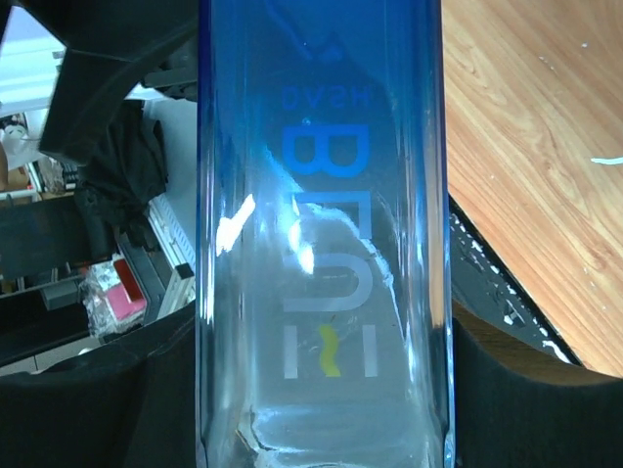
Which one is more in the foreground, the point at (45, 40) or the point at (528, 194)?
point at (528, 194)

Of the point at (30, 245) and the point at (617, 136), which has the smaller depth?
point at (617, 136)

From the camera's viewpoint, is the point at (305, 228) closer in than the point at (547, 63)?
Yep

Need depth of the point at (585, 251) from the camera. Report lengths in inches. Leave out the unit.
10.6

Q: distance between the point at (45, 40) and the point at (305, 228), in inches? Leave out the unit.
14.8

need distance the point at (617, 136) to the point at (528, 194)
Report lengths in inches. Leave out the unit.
2.6

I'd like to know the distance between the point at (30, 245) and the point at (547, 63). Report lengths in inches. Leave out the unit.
137.7

